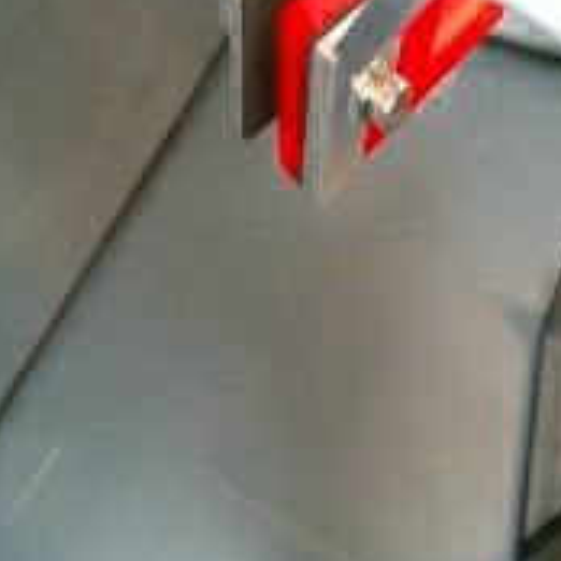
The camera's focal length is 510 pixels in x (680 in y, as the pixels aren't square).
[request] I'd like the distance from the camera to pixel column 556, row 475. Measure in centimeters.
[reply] 20.2 cm.
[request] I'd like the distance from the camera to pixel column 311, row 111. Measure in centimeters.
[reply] 12.6 cm.
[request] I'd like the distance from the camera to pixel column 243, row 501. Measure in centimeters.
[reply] 20.5 cm.
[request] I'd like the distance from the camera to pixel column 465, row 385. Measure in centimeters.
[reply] 22.5 cm.
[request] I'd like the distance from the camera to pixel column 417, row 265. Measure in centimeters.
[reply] 25.1 cm.
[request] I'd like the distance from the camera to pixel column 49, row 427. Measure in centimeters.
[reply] 21.8 cm.
